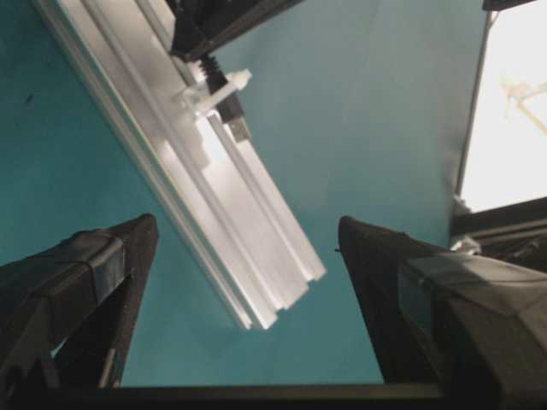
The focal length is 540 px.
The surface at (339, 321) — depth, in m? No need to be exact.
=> Approximately 0.38 meters.
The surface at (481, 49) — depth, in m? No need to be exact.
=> Approximately 0.55 meters.
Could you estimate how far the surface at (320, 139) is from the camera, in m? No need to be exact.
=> Approximately 0.40 meters.
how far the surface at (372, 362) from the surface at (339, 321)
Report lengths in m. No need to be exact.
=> Approximately 0.04 meters.
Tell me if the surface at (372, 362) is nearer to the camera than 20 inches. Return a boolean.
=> True
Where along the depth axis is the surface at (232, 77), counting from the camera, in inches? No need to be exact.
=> Approximately 11 inches.
